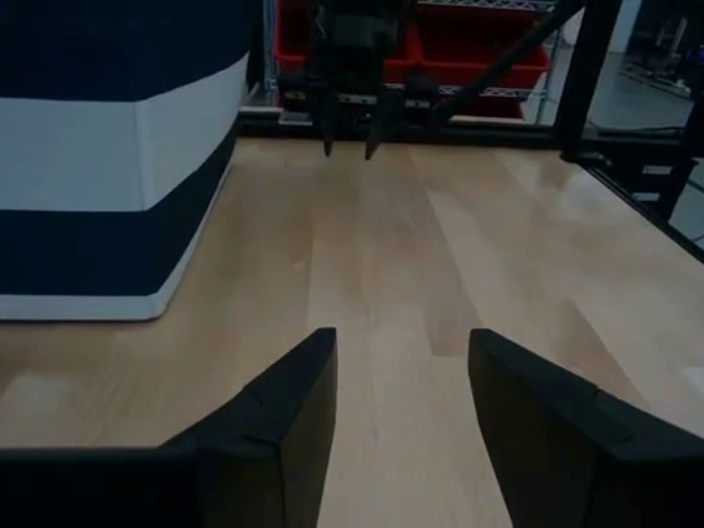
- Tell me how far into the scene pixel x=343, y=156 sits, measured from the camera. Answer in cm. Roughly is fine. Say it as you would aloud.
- Sixty-four centimetres
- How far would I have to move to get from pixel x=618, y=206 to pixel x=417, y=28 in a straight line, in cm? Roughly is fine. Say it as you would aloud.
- One hundred seventy-six centimetres
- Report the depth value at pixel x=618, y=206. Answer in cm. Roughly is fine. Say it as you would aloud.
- Fifty-five centimetres
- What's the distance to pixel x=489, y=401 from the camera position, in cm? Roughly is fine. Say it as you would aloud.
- Nine centimetres
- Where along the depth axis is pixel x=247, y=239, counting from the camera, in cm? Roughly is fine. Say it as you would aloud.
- Forty-four centimetres
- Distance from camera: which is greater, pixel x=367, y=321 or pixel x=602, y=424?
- Pixel x=367, y=321
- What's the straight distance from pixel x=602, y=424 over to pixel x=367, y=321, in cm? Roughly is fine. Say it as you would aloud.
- Twenty-nine centimetres
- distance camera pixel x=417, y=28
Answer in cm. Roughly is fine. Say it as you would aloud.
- Two hundred three centimetres
